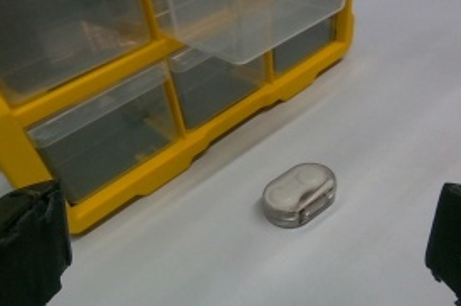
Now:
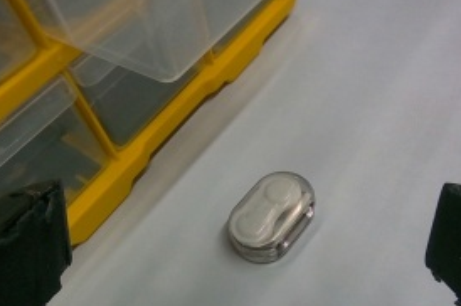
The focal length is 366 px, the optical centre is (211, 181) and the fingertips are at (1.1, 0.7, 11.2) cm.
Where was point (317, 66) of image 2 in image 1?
[358, 97]
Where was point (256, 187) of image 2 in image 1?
[290, 171]
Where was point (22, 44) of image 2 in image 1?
[141, 35]
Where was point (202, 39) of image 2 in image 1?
[267, 44]
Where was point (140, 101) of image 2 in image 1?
[211, 102]
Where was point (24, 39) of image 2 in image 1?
[144, 31]
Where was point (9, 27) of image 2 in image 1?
[135, 25]
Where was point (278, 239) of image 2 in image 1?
[301, 207]
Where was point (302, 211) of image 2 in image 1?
[324, 192]
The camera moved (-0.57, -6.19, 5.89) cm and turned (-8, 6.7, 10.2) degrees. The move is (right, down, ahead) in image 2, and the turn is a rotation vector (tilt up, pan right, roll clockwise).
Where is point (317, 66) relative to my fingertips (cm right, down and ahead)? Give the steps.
In image 1: (358, 97)
Lens distortion: small
With the camera's turn undone = (358, 97) rotated by (8, -6.7, -10.2) degrees = (294, 24)
Parallax in y = 24 - 66 = -42 px
Pixels from centre = 24 - 181 = -157 px
Depth = (focal length * move down - pixels from centre * move ahead) / parallax = (366 * (-6.19) - (-157) * 5.89) / (-42) = (-2265.54 - (-924.73)) / (-42) = -1340.81 / (-42) = 31.9 cm
Right of the camera = (x - centre x) * depth / focal length = (317 - 211) * 31.9 / 366 = 9.2 cm
Down from the camera = (y - centre y) * depth / focal length = (66 - 181) * 31.9 / 366 = -10.0 cm
Offset = (right, down, depth) - fingertips = (9.2, -10.0, 31.9) - (1.1, 0.7, 11.2) = (8.1, -10.7, 20.7) cm
Between the fingers? no
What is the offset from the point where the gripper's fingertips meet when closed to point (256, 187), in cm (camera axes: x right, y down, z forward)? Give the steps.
In image 1: (290, 171)
Lens distortion: small
With the camera's turn undone = (290, 171) rotated by (8, -6.7, -10.2) degrees = (240, 110)
Parallax in y = 110 - 187 = -77 px
Pixels from centre = 110 - 181 = -71 px
Depth = (focal length * move down - pixels from centre * move ahead) / parallax = (366 * (-6.19) - (-71) * 5.89) / (-77) = (-2265.54 - (-418.19)) / (-77) = -1847.35 / (-77) = 24.0 cm
Right of the camera = (x - centre x) * depth / focal length = (256 - 211) * 24.0 / 366 = 3.0 cm
Down from the camera = (y - centre y) * depth / focal length = (187 - 181) * 24.0 / 366 = 0.4 cm
Offset = (right, down, depth) - fingertips = (3.0, 0.4, 24.0) - (1.1, 0.7, 11.2) = (1.9, -0.3, 12.8) cm
Between the fingers? no
